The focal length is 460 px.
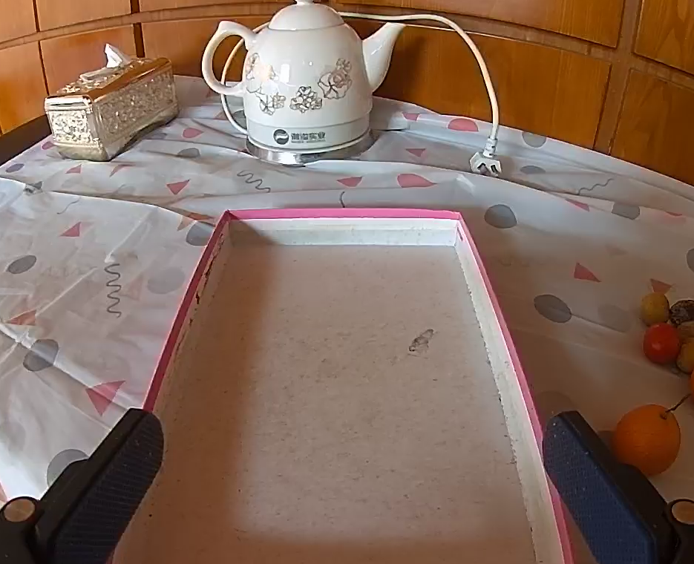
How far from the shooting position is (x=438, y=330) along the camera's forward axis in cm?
28.4

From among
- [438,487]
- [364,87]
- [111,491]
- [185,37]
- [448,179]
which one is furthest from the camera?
[185,37]

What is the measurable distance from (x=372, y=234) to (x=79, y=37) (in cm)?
81.8

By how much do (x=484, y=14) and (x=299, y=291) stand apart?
1.323 feet

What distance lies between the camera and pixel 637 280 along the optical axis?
33.9 cm

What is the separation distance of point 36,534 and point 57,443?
0.194 metres

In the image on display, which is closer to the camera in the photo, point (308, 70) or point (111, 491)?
point (111, 491)

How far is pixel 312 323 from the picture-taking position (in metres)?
0.288

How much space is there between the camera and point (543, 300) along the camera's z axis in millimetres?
310

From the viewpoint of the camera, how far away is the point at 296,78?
0.430 meters

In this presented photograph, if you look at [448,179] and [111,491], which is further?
[448,179]

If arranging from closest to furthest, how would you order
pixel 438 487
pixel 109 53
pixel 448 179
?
pixel 438 487, pixel 448 179, pixel 109 53

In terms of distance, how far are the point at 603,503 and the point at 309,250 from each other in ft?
0.971

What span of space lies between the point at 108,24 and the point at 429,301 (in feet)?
2.614

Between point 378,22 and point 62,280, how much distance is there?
0.470m

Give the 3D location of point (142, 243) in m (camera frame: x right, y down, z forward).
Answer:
(-0.175, -0.033, 0.363)

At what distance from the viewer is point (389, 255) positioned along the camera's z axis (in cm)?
34.6

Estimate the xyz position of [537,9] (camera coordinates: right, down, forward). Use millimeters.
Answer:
(219, -314, 425)

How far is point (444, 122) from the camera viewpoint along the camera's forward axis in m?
0.528

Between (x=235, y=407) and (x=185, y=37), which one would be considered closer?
(x=235, y=407)

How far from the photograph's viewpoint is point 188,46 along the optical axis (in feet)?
2.124

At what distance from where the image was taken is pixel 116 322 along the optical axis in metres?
0.289

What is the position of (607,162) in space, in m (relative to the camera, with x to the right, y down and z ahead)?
(0.314, -0.144, 0.474)
